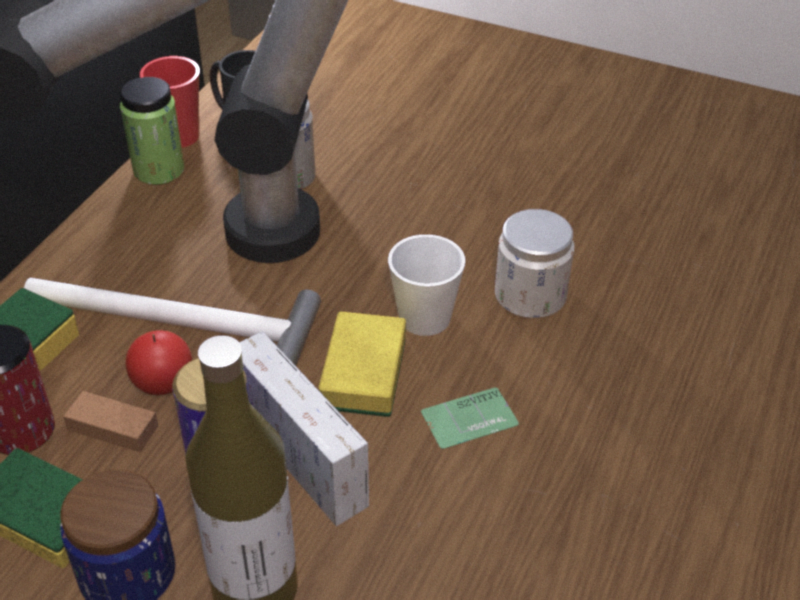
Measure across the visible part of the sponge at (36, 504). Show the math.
Real span ~ 8.6 cm
Endpoints: (29, 550), (43, 460)
Span in pixels = sqrt((43 - 29)**2 + (550 - 460)**2) = 91 px
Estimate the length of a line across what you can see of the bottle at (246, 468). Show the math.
Real span ~ 7.4 cm
Endpoints: (188, 475), (285, 464)
Span in pixels = sqrt((285 - 188)**2 + (475 - 464)**2) = 98 px
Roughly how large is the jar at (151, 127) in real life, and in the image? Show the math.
Real span ~ 13.1 cm
Endpoints: (142, 77), (161, 183)
Span in pixels = sqrt((161 - 142)**2 + (183 - 77)**2) = 108 px
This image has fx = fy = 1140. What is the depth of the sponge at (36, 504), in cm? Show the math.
Distance = focal length * real span / span in pixels = 1140 * 8.6 / 91 = 107.7 cm
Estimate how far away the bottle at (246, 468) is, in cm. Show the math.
Distance = focal length * real span / span in pixels = 1140 * 7.4 / 98 = 86.1 cm
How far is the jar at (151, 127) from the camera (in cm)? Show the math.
Distance = focal length * real span / span in pixels = 1140 * 13.1 / 108 = 138.3 cm
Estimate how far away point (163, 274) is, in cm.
129.8
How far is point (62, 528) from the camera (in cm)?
94.8
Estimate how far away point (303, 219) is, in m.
1.316
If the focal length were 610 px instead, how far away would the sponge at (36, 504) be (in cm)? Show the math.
Distance = focal length * real span / span in pixels = 610 * 8.6 / 91 = 57.6 cm
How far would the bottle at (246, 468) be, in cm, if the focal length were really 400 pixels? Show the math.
Distance = focal length * real span / span in pixels = 400 * 7.4 / 98 = 30.2 cm
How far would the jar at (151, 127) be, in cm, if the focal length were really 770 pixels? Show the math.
Distance = focal length * real span / span in pixels = 770 * 13.1 / 108 = 93.4 cm
